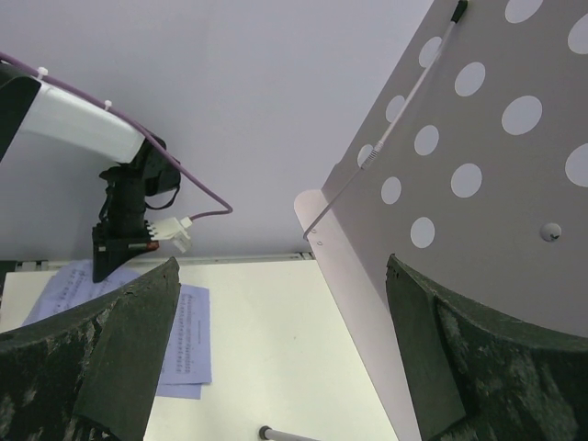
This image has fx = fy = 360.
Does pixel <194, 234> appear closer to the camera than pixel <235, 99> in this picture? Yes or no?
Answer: No
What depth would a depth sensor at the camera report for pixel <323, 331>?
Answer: Around 801 mm
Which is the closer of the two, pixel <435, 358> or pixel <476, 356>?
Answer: Pixel <476, 356>
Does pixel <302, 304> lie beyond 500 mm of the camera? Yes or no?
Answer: Yes
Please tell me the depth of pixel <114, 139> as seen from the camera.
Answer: Around 479 mm
